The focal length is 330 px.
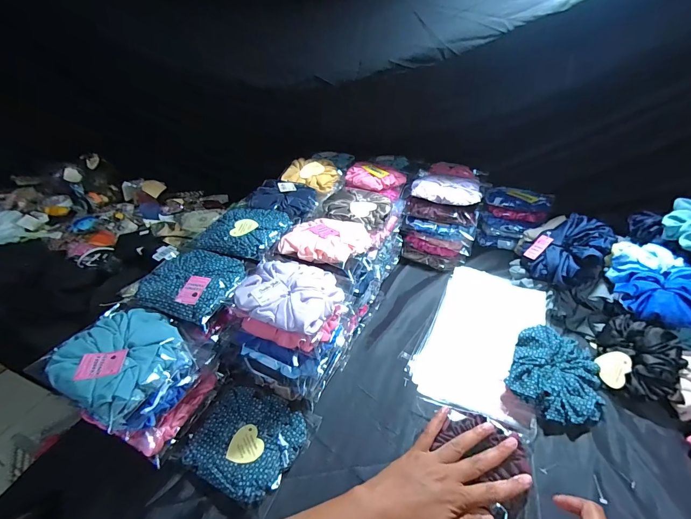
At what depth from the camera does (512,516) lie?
0.347 m

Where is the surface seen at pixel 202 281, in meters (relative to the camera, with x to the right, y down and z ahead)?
(-0.191, 0.030, 0.444)

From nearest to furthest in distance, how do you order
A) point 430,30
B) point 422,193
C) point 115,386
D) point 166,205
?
point 115,386
point 430,30
point 422,193
point 166,205

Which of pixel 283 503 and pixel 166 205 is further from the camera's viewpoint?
pixel 166 205

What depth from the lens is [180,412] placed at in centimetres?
40.9

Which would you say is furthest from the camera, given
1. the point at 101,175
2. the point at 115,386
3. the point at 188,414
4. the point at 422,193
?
the point at 101,175

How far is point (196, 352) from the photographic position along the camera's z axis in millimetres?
419

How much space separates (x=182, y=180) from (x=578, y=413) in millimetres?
1170

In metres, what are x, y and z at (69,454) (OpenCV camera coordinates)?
(-0.346, 0.244, 0.416)

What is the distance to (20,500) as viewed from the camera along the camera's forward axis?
38.1 centimetres

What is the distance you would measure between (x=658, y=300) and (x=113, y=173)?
1516 millimetres

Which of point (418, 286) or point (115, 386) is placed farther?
point (418, 286)

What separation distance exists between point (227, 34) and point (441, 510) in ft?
4.225

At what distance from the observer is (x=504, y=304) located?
57.8cm

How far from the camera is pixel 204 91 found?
40.97 inches

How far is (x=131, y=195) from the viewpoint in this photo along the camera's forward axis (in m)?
1.068

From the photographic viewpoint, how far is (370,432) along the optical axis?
0.435 m

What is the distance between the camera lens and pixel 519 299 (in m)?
0.575

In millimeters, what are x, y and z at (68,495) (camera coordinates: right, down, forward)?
(-319, 271, 383)

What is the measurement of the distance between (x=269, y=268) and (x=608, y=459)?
478 mm

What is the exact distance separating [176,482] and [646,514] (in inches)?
20.62

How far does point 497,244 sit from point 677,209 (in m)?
0.290

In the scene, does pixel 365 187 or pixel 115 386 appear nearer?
pixel 115 386
